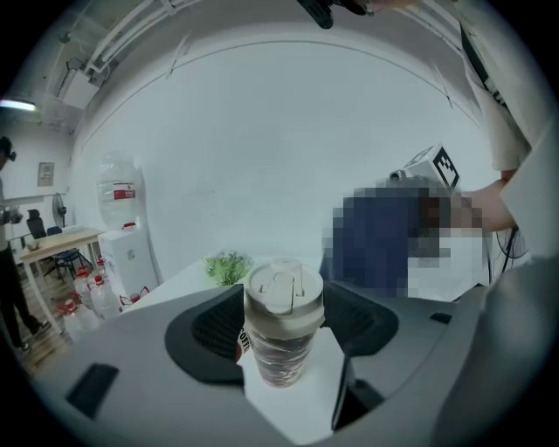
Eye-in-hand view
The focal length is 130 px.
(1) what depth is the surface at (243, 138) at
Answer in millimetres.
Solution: 597 millimetres
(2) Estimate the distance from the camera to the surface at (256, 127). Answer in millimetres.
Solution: 586 millimetres
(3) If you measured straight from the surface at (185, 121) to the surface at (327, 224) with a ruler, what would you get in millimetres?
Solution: 1041 millimetres
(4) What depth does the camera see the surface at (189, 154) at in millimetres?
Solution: 620 millimetres
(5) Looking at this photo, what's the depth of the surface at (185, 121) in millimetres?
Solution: 587 millimetres
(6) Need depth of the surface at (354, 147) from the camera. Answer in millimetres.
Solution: 578 millimetres
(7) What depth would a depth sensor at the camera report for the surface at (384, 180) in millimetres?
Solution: 589 millimetres
